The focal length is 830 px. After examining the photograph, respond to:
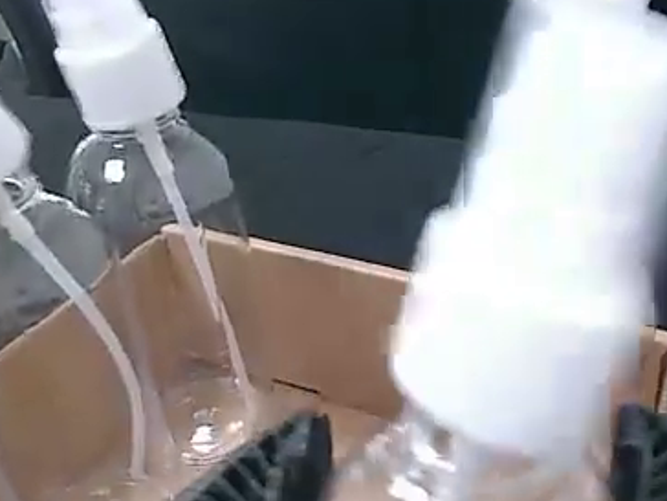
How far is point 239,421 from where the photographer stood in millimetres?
243

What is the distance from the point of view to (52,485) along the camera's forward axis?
0.229m

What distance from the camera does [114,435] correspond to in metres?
0.242

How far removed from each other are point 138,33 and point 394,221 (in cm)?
17.0

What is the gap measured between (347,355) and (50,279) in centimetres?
8.9

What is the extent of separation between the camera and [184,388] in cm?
24.7

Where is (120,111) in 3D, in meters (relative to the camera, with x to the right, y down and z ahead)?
(-0.045, -0.030, 0.186)

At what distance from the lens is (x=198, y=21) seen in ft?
2.138

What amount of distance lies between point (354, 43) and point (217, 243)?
48.5cm

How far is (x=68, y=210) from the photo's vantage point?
0.178m

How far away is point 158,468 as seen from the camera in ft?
0.769

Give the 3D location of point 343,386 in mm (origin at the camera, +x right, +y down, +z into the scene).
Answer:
(3, 40, 245)

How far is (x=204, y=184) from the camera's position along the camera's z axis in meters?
0.205

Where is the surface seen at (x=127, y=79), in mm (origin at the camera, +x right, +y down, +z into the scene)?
(-43, -36, 183)

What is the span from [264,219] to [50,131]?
0.470 ft

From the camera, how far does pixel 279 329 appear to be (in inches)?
9.66
